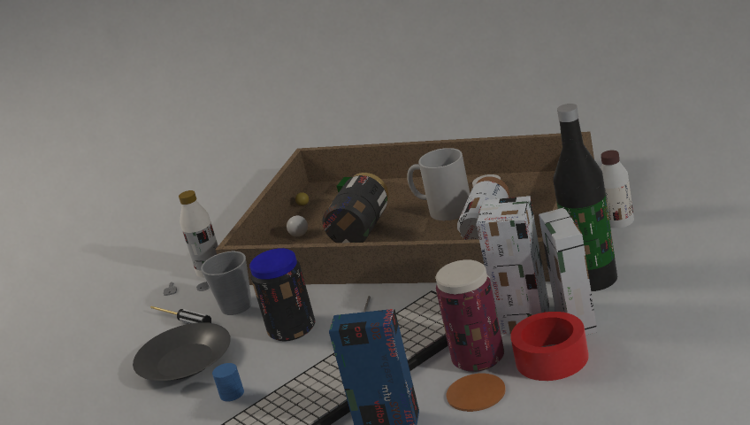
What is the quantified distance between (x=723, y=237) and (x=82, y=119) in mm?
1782

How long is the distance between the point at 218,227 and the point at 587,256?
82.7 cm

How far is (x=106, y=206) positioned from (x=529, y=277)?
1149 mm

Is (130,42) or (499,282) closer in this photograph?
(499,282)

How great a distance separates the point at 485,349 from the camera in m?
1.827

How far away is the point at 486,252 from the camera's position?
185.7cm

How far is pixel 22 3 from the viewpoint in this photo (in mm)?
4423

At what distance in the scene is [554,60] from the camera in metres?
2.872

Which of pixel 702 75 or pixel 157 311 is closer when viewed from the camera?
pixel 157 311

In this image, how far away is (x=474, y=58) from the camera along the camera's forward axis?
9.812 ft

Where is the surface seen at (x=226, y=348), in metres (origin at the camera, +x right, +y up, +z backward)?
(-0.238, -0.218, -2.015)

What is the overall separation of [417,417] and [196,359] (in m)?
0.443

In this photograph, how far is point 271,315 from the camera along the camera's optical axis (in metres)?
2.014

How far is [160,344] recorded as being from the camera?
6.845 ft

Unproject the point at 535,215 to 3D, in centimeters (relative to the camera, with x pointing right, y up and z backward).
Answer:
(28.5, -0.5, -222.9)

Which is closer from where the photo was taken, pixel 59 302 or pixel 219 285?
pixel 219 285

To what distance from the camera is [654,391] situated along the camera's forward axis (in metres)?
1.718
